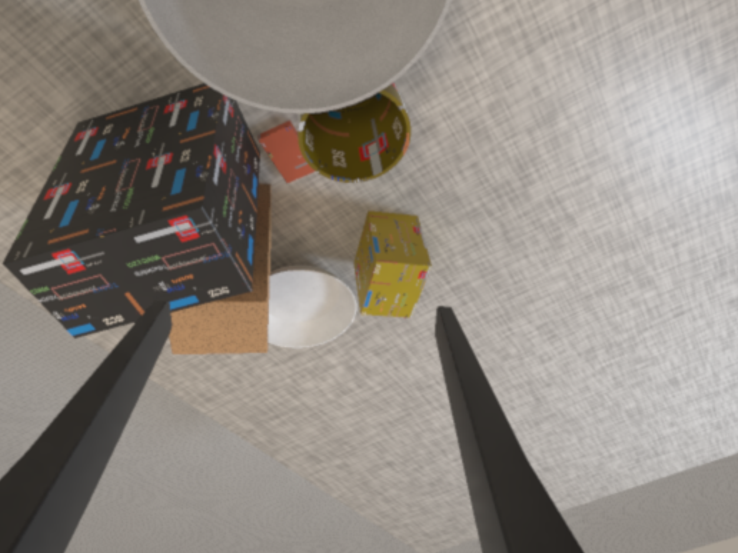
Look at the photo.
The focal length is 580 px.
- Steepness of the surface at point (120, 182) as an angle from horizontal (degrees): 90
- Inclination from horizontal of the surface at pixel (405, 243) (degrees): 90
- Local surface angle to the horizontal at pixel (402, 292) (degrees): 0
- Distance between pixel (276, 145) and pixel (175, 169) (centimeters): 15.8
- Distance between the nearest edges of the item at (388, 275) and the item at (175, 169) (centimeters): 13.9
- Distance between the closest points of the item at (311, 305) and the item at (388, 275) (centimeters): 1.3
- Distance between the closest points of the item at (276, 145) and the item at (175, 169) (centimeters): 0.5
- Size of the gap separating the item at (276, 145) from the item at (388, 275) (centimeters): 8.3
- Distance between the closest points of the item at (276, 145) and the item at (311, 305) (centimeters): 10.8
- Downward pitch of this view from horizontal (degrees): 45
